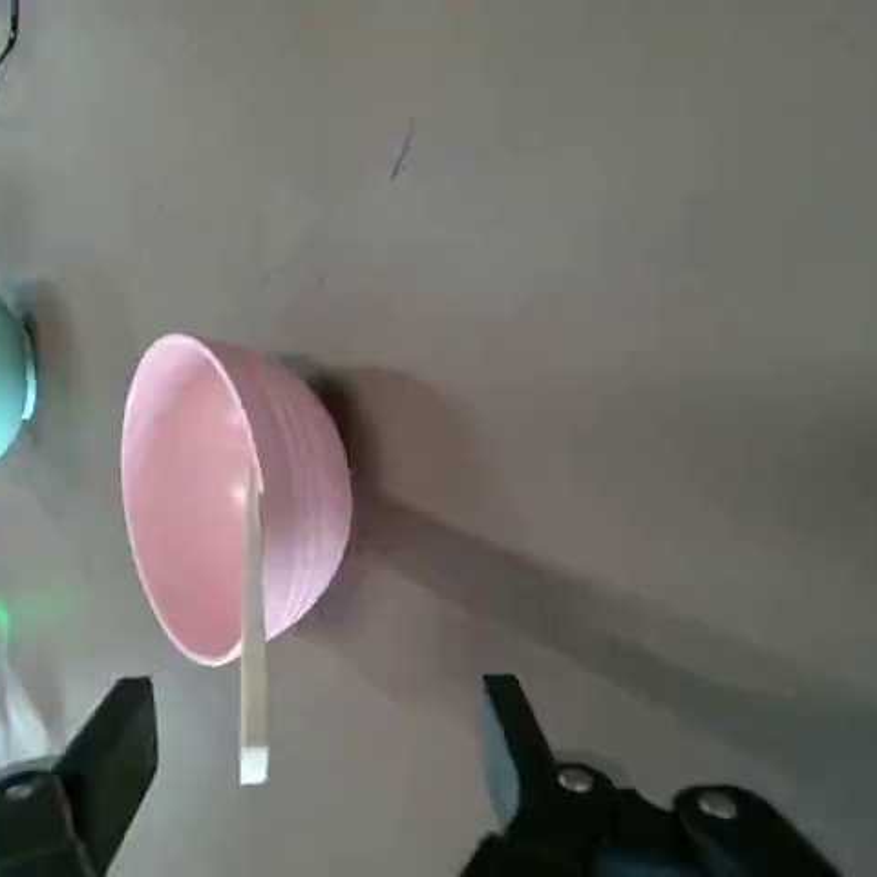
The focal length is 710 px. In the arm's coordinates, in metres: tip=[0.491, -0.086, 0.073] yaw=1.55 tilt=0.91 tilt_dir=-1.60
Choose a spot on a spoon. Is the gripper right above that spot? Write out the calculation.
Spoon: at (253, 629)
Where the gripper would land: (545, 611)
Offset right in the picture ≈ 0.007 m, after correcting for the viewing angle (in raw pixels, the point is left of the landing spot)
Offset up in the picture ≈ 0.021 m, after correcting for the viewing angle (in raw pixels, the point is below the landing spot)
Picture right, in the arm's axes = (cos(yaw), sin(yaw)) = (cos(1.55), sin(1.55)) = (0.021, 1.000)
Picture up, in the arm's axes = (-sin(yaw), cos(yaw)) = (-1.000, 0.021)
Move = offset right × picture right + offset up × picture up = 0.007 × (0.021, 1.000) + 0.021 × (-1.000, 0.021) = (-0.021, 0.007) m
New position = tip + move = (0.491, -0.086) + (-0.021, 0.007) = (0.470, -0.079) m
Distance to move = √((-0.021)² + 0.007²) = 0.022 m
Lined up (within 0.02 m)? 0.022 ≥ 0.02, so no
